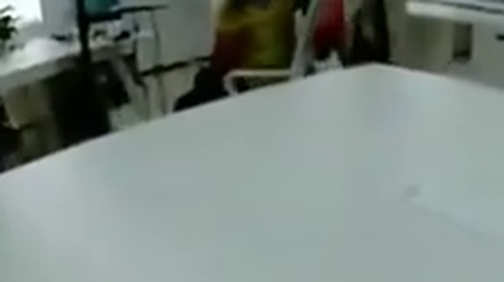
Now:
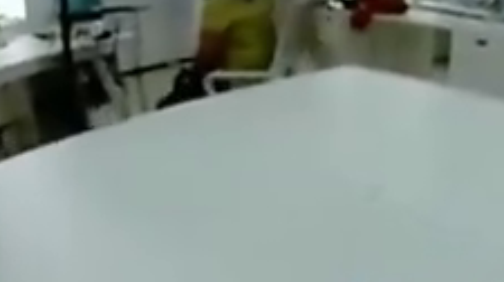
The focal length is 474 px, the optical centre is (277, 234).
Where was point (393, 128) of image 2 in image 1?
[423, 128]
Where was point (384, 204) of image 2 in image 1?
[420, 208]
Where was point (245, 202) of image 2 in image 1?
[277, 207]
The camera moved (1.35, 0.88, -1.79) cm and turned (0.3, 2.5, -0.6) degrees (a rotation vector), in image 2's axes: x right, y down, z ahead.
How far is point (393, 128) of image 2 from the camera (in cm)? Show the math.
Match in image 1: (423, 128)
Lens distortion: too large to triangulate
Depth by eye ≈ 71.6 cm
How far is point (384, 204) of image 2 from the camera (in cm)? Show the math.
Match in image 1: (420, 208)
Lens distortion: too large to triangulate
Depth by eye ≈ 49.7 cm
